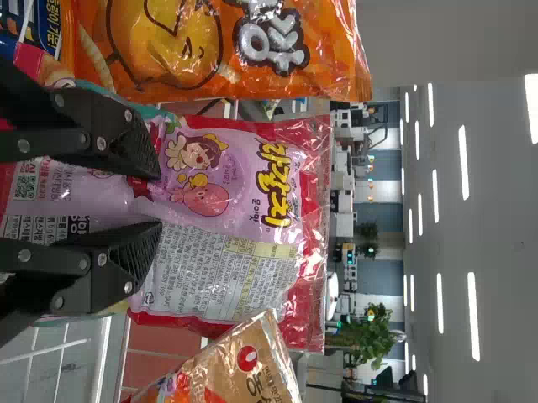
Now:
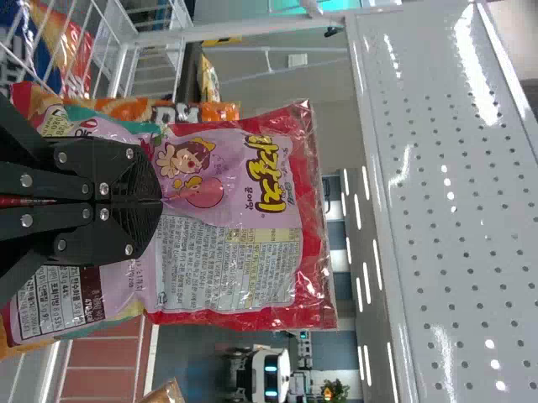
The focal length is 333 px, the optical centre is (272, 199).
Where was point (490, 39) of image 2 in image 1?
out of view
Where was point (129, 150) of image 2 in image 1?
moved
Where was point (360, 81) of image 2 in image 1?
out of view
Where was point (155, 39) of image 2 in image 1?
out of view
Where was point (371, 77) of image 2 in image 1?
out of view
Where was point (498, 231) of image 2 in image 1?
out of view
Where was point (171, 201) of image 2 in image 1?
moved
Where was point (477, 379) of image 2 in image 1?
out of view
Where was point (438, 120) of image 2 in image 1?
out of view
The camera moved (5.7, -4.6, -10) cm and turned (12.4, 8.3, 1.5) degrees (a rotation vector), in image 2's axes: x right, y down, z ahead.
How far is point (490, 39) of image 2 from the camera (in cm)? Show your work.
Same point in image 1: out of view, so can't triangulate
Depth ≈ 41.5 cm
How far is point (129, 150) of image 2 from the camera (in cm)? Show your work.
Same point in image 1: it moved, so can't triangulate
Depth ≈ 14.5 cm
